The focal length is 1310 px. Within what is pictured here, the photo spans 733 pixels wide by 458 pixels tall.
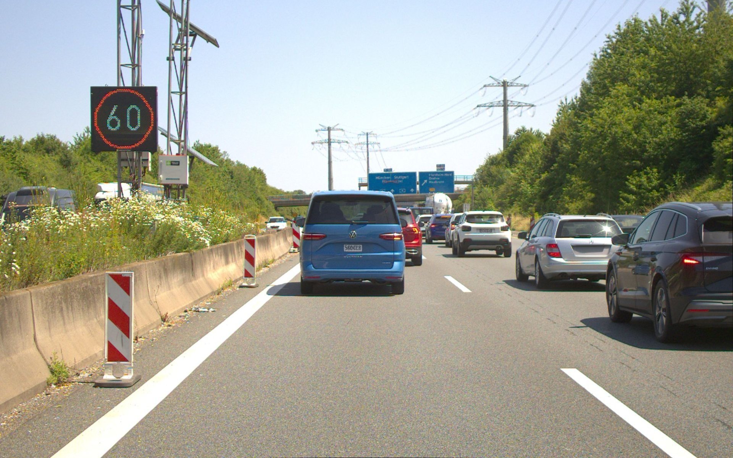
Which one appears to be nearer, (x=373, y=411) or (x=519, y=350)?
(x=373, y=411)

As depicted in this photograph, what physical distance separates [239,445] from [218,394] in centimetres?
226

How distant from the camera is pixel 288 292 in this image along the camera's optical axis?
23.7 m

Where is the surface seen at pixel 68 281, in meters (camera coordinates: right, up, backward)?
(-2.89, -0.55, -12.80)

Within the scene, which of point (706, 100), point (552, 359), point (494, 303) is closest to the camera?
point (552, 359)

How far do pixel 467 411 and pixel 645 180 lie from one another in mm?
68148

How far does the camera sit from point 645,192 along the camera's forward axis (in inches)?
2969

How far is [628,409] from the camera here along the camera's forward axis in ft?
32.8

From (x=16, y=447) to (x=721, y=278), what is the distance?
8258mm

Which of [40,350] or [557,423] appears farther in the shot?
[40,350]

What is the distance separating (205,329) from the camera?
16307 mm

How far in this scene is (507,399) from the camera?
10538 millimetres

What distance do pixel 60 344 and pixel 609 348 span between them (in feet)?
19.8

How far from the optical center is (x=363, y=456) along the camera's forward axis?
8156 mm

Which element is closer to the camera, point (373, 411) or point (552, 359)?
point (373, 411)

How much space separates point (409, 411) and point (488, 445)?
1.52 m

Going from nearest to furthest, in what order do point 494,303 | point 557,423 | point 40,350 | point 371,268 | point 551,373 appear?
point 557,423 < point 40,350 < point 551,373 < point 494,303 < point 371,268

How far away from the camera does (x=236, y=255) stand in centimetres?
2675

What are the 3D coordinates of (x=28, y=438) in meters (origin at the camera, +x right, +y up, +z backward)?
(-2.21, -1.40, -8.63)

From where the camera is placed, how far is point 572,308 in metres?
19.9

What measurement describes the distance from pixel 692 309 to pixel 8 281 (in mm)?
7313

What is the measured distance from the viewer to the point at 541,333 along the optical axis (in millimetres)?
16037

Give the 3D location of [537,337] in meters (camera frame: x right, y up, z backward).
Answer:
(2.05, -1.33, -15.48)
